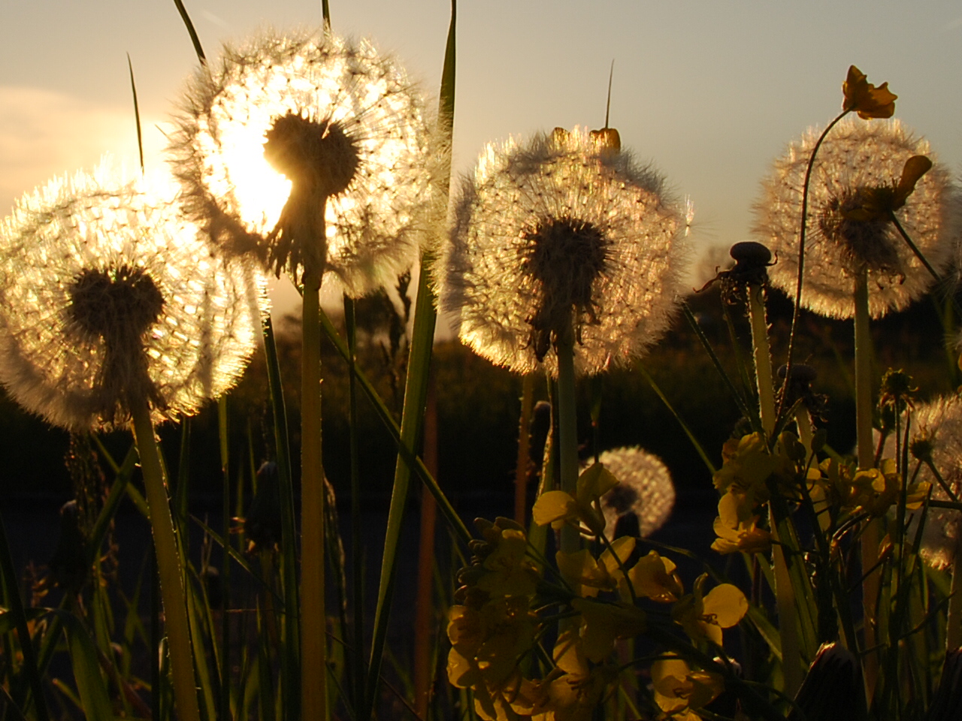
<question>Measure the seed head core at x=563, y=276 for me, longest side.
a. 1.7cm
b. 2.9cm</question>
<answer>b</answer>
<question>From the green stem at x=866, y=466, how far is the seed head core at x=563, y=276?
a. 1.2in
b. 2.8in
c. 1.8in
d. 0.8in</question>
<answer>b</answer>
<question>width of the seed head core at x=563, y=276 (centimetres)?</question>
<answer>1.5cm</answer>
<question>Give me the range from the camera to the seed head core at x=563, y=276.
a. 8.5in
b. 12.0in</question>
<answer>b</answer>
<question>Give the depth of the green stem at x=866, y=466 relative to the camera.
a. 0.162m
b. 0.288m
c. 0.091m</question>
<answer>b</answer>
